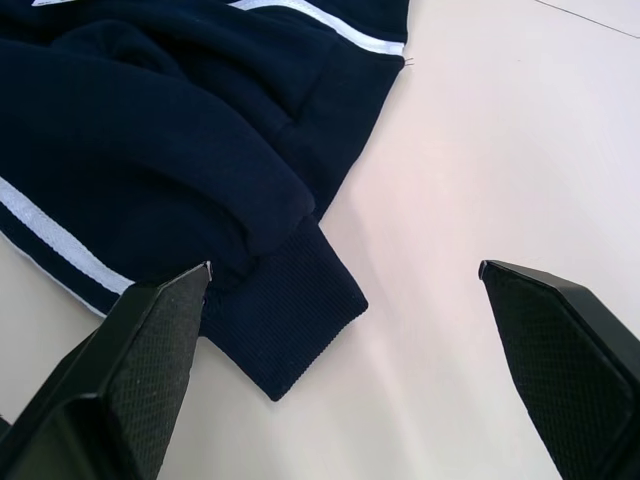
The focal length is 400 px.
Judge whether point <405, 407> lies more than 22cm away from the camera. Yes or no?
no
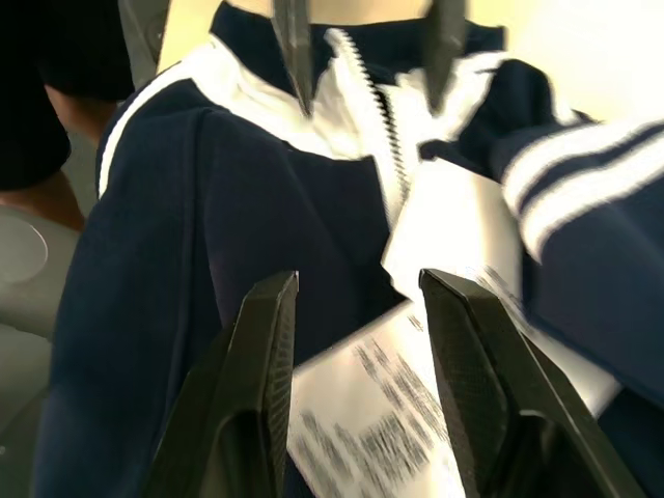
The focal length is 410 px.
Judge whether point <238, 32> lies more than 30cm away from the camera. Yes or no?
no
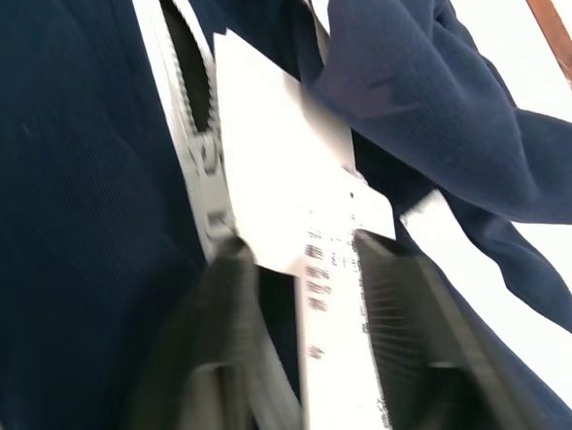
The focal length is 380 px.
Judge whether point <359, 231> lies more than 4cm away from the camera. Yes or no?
yes
